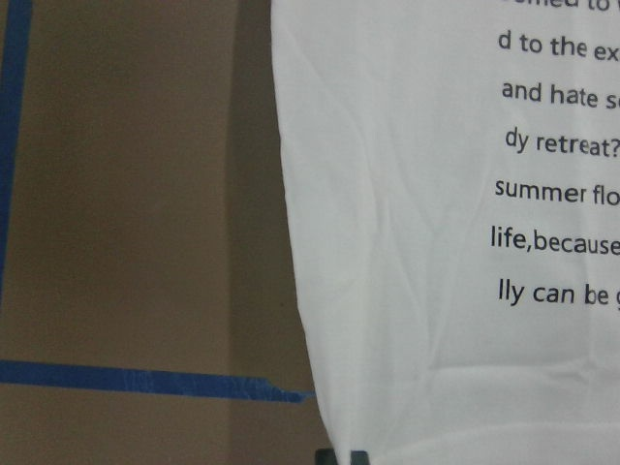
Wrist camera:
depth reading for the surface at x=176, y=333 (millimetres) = 200
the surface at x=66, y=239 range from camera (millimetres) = 198
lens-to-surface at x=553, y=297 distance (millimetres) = 199
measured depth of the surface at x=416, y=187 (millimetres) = 200
